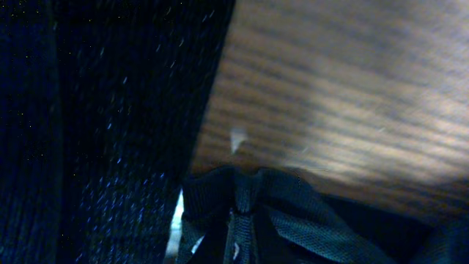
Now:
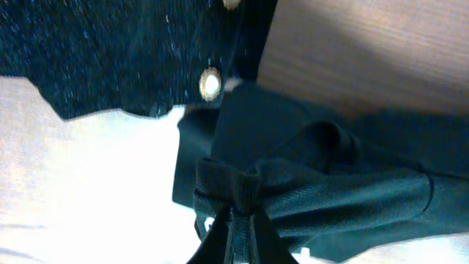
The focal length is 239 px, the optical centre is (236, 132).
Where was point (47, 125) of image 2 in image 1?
out of view
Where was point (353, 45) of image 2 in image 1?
[403, 181]
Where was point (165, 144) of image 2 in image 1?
out of view
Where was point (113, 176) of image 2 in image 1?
out of view
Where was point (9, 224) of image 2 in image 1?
out of view
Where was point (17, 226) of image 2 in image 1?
out of view
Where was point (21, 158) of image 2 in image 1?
out of view
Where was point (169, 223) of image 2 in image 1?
out of view
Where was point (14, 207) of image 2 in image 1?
out of view
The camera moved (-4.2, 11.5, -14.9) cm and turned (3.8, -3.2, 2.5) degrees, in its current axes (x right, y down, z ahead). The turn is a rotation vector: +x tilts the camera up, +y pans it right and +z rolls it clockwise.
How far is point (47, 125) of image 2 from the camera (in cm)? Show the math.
Match in image 1: out of view, so can't triangulate
Depth by eye: about 25.8 cm
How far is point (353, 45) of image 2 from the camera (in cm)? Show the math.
Match in image 1: (403, 181)
Lens distortion: small
Corrected for the turn = (403, 181) rotated by (-3.8, 3.2, -2.5) degrees = (429, 192)
Shift in y = 192 - 45 = 147 px
Pixels from centre = 192 - 132 = 60 px
Depth = (focal length * move down - pixels from centre * move ahead) / shift = (239 * 11.5 - 60 * (-14.9)) / 147 = (2748.5 - (-894)) / 147 = 3642.5 / 147 = 24.8 cm
